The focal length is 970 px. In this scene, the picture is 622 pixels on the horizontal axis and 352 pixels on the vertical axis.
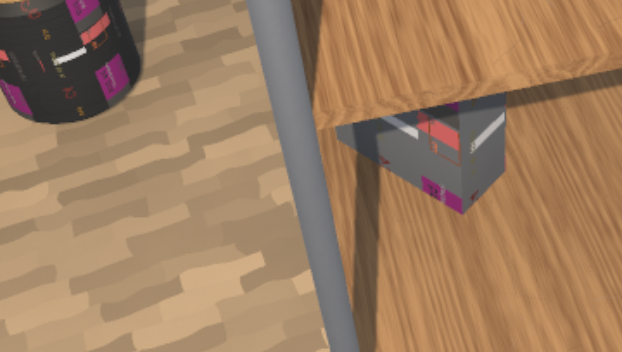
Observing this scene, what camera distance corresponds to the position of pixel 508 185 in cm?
50.8

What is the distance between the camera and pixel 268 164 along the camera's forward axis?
1.811ft

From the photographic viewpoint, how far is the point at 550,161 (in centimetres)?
51.4

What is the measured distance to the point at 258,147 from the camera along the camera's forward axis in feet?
1.842

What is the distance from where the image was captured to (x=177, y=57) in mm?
621

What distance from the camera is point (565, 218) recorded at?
19.24 inches
